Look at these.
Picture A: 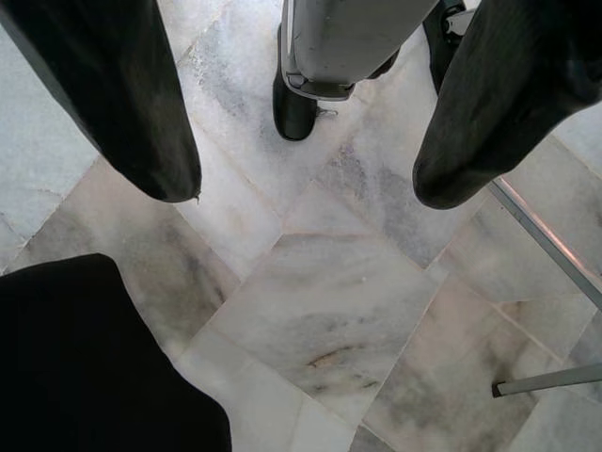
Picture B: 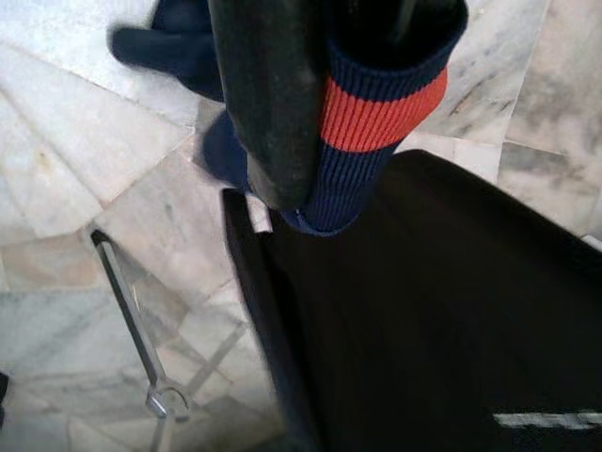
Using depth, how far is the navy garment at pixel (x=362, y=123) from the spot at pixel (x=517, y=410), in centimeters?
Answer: Roughly 20.4cm.
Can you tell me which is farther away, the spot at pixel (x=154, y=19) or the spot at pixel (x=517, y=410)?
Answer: Farther: the spot at pixel (x=154, y=19)
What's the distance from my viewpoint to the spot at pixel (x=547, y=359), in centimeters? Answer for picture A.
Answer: 75.5cm, roughly.
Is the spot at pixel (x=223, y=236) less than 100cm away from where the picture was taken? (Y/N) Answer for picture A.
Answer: Y
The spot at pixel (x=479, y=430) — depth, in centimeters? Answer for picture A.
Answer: I'd estimate 76.4cm.
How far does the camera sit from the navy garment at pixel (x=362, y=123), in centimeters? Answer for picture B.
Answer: Depth: 6.1cm.
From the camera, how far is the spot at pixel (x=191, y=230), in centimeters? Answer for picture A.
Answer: Looks like 64.8cm.
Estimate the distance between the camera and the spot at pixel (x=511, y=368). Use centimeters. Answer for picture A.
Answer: Roughly 75.1cm from the viewpoint.
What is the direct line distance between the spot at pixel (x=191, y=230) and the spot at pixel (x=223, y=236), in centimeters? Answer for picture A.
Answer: 5.6cm or so.
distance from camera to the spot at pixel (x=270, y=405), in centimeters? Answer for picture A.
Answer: Roughly 70.7cm.
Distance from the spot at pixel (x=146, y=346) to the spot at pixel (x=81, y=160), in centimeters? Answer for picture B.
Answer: I'd say 37.0cm.
